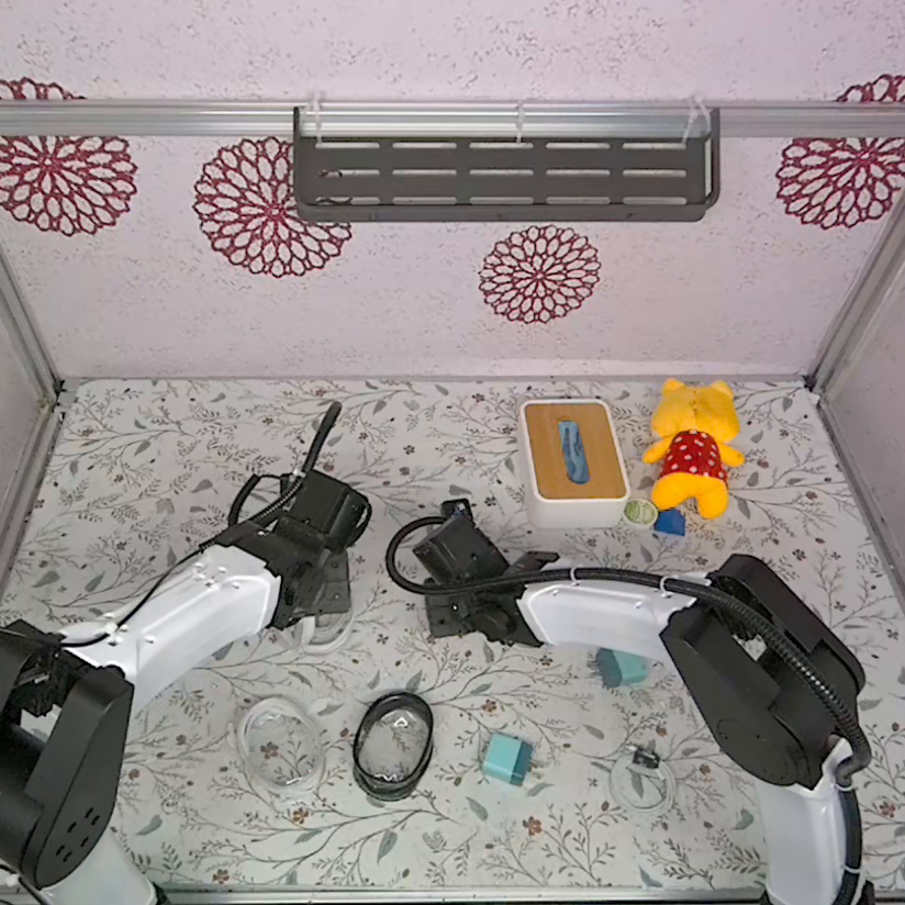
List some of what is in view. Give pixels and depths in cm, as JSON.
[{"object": "yellow plush bear toy", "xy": [693, 454], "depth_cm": 106.4}, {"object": "black rimmed round lid", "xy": [393, 737], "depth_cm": 89.3}, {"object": "teal charger plug", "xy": [507, 757], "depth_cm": 86.1}]
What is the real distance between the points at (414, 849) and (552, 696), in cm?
22.5
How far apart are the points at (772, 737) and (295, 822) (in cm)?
50.8
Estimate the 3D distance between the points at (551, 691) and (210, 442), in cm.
58.1
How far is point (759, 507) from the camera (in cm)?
109.5
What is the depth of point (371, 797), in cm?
85.3
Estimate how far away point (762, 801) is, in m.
0.599
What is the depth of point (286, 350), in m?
1.243
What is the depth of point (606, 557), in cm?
104.4
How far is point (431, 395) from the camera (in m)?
1.230
